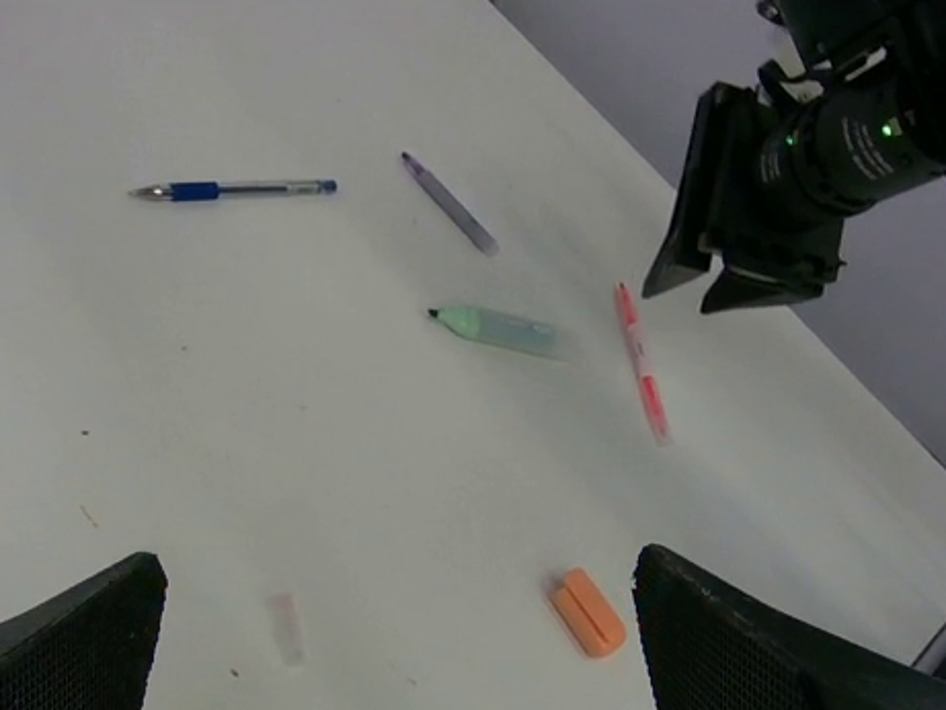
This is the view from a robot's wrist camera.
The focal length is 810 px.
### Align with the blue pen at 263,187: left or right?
Left, I think.

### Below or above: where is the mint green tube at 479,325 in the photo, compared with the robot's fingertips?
The mint green tube at 479,325 appears above the robot's fingertips in the photo.

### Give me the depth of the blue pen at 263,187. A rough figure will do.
Roughly 0.52 metres from the viewpoint.

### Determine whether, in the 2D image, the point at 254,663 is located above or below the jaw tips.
In the 2D image, the point at 254,663 is below the jaw tips.

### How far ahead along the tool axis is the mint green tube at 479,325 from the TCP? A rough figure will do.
The mint green tube at 479,325 is 0.31 metres ahead.

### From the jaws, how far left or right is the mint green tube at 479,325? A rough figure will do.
Maybe 0.05 metres to the right.

